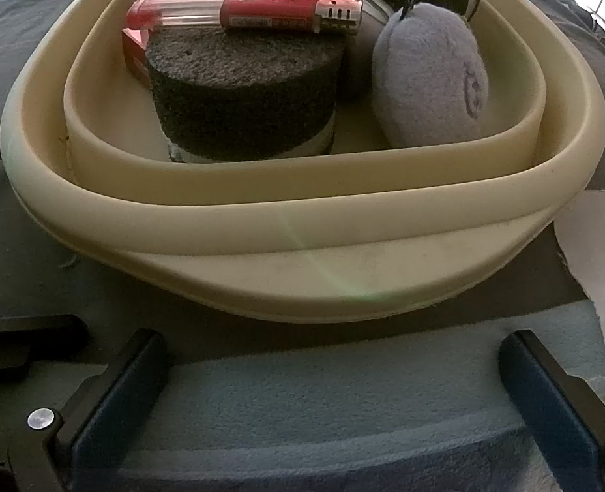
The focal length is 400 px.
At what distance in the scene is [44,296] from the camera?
13.1cm

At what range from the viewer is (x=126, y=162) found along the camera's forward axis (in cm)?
10.3

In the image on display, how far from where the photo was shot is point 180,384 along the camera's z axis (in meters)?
0.113

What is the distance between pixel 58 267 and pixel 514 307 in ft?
0.546

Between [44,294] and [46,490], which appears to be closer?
[46,490]

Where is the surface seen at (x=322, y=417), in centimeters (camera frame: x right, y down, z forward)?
(0.5, 4.9, 10.9)

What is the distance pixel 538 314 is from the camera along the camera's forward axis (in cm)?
12.0

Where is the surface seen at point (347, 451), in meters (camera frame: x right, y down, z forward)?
(0.012, 0.057, 0.102)

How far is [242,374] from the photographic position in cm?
11.7

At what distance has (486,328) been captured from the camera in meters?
0.119

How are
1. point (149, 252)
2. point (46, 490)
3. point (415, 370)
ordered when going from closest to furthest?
point (46, 490)
point (149, 252)
point (415, 370)

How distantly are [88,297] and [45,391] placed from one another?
0.038 meters

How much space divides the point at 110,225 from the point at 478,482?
0.117 meters

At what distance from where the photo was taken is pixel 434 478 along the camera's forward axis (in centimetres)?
9.6

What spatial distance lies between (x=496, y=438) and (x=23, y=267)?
179 millimetres

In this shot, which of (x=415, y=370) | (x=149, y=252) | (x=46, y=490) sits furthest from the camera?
(x=415, y=370)

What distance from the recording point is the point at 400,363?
116 millimetres

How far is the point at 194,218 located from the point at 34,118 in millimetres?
80

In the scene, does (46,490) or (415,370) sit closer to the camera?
(46,490)

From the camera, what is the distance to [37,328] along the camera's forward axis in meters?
0.105

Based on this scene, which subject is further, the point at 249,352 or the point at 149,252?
the point at 249,352

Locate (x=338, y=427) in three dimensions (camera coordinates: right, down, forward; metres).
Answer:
(0.009, 0.051, 0.107)

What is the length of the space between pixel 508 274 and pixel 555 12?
253 mm
